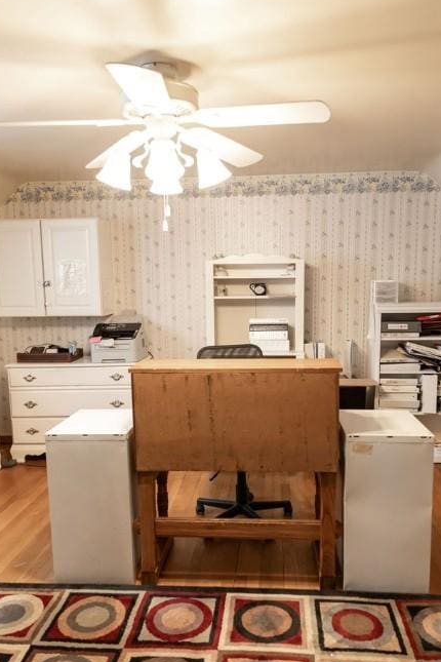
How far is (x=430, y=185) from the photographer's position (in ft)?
13.5

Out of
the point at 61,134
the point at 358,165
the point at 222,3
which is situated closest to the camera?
the point at 222,3

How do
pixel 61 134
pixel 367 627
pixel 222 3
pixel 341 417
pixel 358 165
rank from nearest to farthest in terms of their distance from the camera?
pixel 222 3 < pixel 367 627 < pixel 341 417 < pixel 61 134 < pixel 358 165

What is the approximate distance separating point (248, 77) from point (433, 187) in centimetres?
245

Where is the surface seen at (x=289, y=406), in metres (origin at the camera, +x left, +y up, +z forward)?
(-0.30, -0.33, 2.21)

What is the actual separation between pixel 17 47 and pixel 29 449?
10.0ft

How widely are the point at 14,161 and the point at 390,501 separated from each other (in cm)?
335

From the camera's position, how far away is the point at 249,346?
329cm

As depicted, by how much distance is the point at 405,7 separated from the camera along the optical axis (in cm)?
167

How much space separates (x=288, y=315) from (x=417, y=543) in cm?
238

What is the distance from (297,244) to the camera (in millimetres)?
4318

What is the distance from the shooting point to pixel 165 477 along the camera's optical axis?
112 inches

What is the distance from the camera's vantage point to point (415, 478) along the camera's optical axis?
221 cm

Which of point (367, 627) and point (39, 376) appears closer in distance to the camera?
point (367, 627)

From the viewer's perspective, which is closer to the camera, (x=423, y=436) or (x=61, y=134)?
(x=423, y=436)

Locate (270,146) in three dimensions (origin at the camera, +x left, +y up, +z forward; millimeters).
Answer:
(-332, 1224, 3445)

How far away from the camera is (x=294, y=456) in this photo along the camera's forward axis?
2226 millimetres

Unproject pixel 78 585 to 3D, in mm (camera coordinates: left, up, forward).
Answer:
(675, -1210, 2423)

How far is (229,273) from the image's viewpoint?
4.28 meters

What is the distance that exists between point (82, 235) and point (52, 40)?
2.29 meters

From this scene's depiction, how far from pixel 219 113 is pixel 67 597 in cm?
219

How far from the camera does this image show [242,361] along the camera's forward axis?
2348mm

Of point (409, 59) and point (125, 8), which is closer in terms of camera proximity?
point (125, 8)
